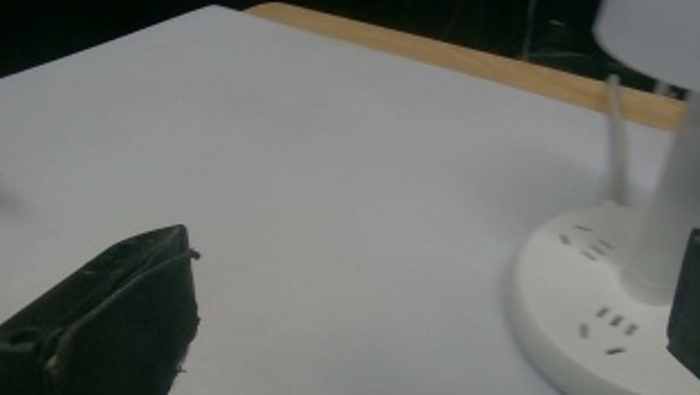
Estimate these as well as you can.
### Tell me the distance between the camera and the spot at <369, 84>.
It's roughly 45.2 cm from the lens.

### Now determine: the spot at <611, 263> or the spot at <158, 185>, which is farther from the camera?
The spot at <158, 185>, I'd say.

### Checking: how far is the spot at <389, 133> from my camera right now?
38.3 cm or so.

